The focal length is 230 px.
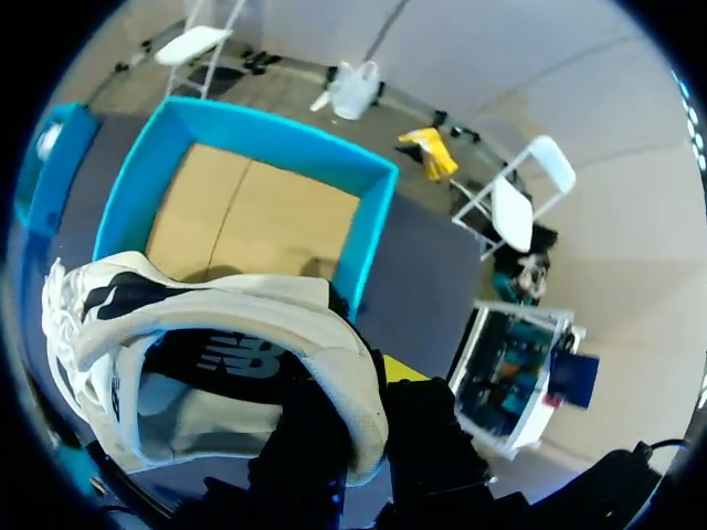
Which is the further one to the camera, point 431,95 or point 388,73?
point 431,95

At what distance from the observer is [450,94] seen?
3.751ft

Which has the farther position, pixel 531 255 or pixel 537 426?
pixel 531 255

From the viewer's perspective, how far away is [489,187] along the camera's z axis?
104.8 cm

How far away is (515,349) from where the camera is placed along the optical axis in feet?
3.52

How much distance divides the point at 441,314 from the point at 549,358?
2.842ft

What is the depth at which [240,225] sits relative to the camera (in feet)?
1.10

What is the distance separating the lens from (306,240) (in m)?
0.37

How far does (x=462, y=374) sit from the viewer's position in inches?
52.52

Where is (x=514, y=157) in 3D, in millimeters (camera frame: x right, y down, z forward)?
(1240, -977, 1534)

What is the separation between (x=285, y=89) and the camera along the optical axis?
1.06m

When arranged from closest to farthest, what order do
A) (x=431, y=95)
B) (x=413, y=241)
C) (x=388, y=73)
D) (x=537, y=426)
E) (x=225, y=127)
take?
(x=225, y=127), (x=413, y=241), (x=537, y=426), (x=388, y=73), (x=431, y=95)

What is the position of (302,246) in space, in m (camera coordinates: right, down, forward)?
(-0.110, -0.041, 0.371)

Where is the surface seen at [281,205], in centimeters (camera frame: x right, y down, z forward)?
(-14.6, -10.9, 35.7)

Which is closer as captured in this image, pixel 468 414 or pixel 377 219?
pixel 377 219

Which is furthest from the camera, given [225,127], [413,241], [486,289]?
[486,289]

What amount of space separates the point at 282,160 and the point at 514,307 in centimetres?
138.2

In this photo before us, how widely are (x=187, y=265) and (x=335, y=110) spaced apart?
1314mm

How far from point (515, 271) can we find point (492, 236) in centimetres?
30.5

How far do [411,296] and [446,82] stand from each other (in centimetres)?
141.8

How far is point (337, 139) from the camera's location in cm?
25.3

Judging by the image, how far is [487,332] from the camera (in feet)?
4.28

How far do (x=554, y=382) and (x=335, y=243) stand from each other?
1182 millimetres
